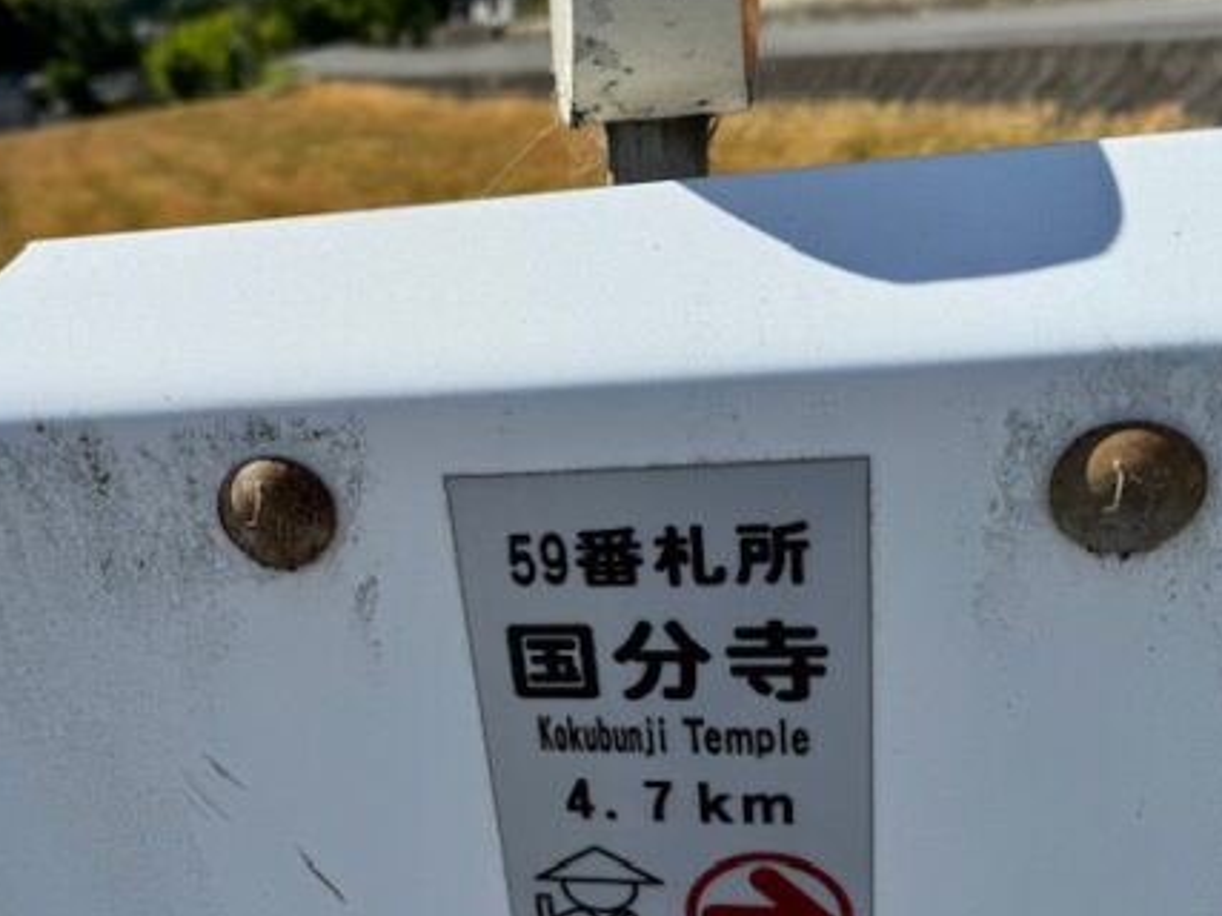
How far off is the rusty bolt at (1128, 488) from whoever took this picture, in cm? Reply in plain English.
The depth of the rusty bolt at (1128, 488) is 35.7cm.
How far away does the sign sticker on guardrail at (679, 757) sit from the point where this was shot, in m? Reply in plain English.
In this image, the depth of the sign sticker on guardrail at (679, 757) is roughly 0.370m.
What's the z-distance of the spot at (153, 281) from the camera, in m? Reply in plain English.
The range from the camera to the spot at (153, 281) is 0.377m.
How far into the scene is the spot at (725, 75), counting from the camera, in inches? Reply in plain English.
The spot at (725, 75) is at a depth of 14.8in.
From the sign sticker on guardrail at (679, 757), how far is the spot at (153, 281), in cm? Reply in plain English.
The Euclidean distance from the sign sticker on guardrail at (679, 757) to the spot at (153, 281) measures 16.5cm.
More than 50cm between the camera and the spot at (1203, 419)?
No.
